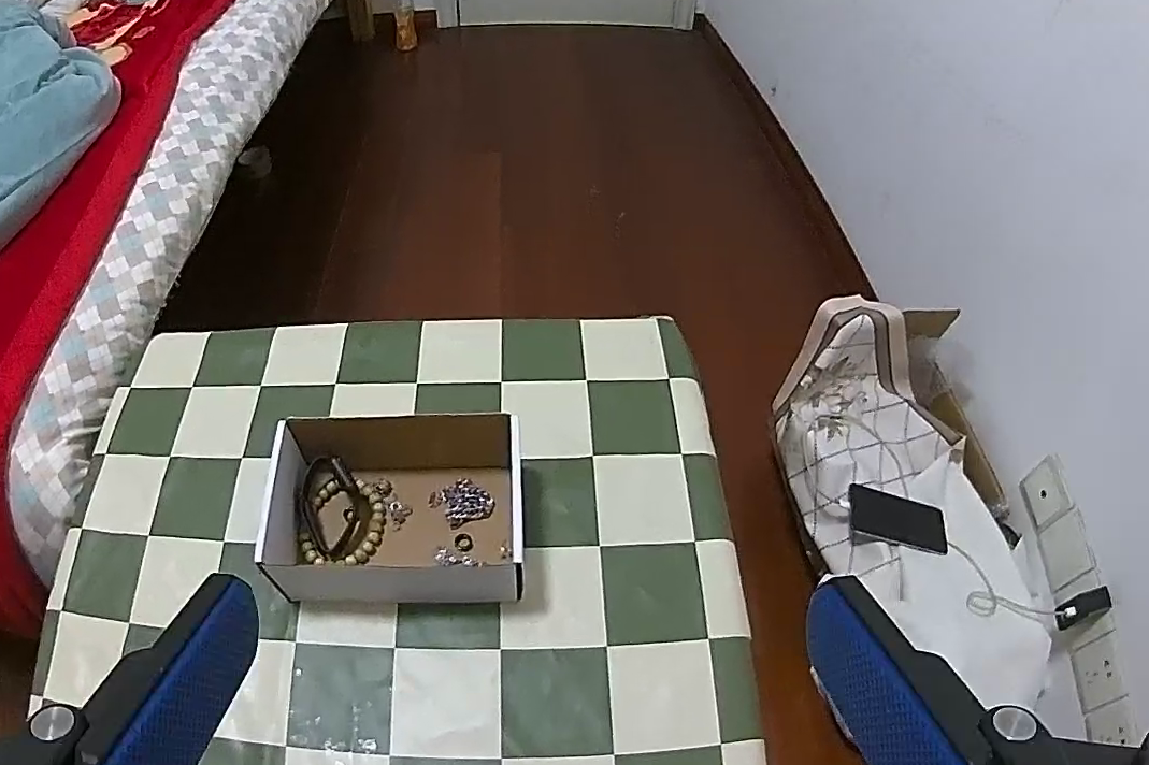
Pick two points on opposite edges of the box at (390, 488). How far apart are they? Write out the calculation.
Physical span ≈ 13.7 cm
Endpoints: (390, 417), (390, 602)
Span in pixels = 602 - 417 = 185 px
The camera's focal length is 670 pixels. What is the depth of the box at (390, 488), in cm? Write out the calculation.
Depth = focal length · physical span / span in pixels = 670 · 13.7 / 185 = 49.6 cm
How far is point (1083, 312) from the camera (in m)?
0.62
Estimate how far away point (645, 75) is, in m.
1.90
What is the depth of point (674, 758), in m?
0.40
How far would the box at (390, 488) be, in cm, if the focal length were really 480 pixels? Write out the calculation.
Depth = focal length · physical span / span in pixels = 480 · 13.7 / 185 = 35.5 cm
